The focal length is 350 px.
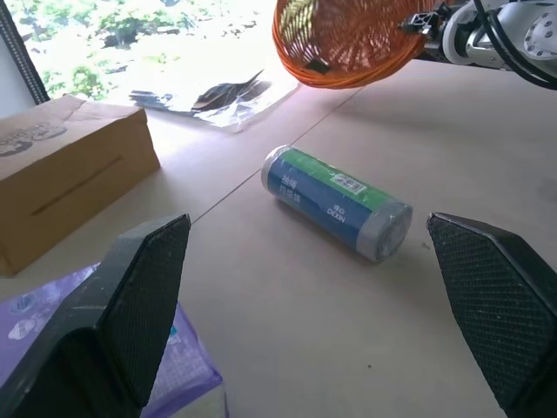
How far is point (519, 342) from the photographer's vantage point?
65 mm

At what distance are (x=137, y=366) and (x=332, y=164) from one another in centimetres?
37.0

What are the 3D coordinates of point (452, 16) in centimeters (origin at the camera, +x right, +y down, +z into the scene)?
(19.3, -21.5, 37.5)

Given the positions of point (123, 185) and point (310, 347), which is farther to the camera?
point (123, 185)

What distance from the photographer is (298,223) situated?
1.114ft

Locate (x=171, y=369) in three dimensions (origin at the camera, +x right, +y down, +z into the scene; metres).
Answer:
(-0.049, 0.074, 0.158)

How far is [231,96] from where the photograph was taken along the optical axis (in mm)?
533

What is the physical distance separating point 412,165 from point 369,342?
0.784ft

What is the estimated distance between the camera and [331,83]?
0.51m

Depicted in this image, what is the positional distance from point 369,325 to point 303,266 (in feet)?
0.24

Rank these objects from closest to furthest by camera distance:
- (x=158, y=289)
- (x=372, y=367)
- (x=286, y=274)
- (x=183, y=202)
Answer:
(x=158, y=289) < (x=372, y=367) < (x=286, y=274) < (x=183, y=202)

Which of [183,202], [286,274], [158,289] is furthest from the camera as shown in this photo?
[183,202]

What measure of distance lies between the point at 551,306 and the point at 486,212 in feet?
1.01

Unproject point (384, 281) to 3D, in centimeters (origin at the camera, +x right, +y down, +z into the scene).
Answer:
(8.5, 5.7, 27.6)

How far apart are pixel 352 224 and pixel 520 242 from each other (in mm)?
209

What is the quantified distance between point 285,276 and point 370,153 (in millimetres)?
217

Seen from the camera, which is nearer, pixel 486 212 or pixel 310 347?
pixel 310 347

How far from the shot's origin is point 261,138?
0.49 m

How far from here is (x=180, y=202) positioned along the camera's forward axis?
38.2cm

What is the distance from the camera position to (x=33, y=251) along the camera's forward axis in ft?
1.02

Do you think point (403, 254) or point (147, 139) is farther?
point (147, 139)

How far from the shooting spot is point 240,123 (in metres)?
0.51

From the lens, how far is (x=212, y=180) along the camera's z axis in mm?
411
